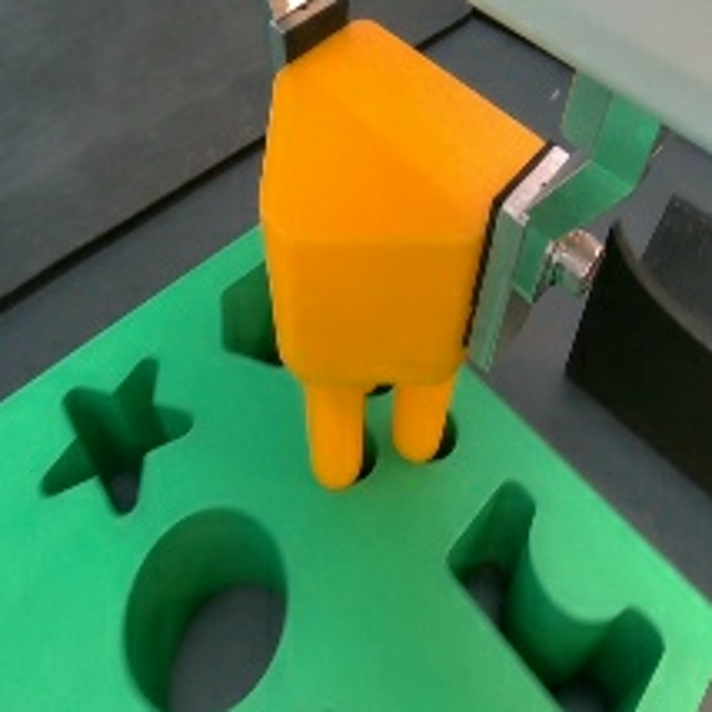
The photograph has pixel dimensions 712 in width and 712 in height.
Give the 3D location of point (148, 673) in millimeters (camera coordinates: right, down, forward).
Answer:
(-72, 83, 181)

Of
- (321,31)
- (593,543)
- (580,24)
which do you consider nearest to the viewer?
(580,24)

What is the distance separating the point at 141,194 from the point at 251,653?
0.808ft

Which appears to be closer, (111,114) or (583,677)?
(583,677)

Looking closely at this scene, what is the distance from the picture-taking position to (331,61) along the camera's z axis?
0.431ft

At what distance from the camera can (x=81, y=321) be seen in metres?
0.306

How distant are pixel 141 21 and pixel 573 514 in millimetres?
347

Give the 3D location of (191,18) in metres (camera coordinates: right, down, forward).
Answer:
(-0.116, -0.180, 0.365)

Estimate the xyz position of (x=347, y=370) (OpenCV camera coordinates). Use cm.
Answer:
(-0.2, 0.3, 13.0)

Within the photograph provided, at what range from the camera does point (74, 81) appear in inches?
12.87

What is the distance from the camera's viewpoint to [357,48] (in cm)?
13.5

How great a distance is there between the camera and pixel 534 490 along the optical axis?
0.189m

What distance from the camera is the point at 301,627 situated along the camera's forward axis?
166 mm

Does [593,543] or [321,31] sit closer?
[321,31]

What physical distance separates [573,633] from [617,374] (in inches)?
4.58

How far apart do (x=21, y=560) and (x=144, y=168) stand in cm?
23.0

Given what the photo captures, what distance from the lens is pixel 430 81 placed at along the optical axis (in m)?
0.128

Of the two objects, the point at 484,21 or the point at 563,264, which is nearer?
the point at 563,264

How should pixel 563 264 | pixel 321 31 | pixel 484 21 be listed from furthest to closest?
pixel 484 21 → pixel 321 31 → pixel 563 264

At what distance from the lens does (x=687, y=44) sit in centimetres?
5.9

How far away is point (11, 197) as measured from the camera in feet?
1.018

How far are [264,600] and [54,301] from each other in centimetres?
20.2

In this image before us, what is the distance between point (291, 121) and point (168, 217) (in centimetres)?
26.2
